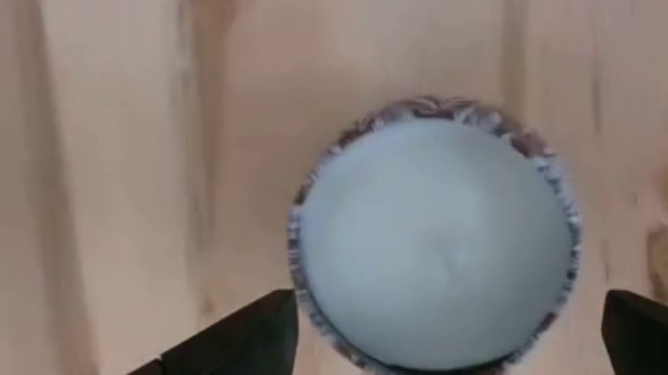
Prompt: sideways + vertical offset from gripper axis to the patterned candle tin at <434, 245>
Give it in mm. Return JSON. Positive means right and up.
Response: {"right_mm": -6, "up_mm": 11}

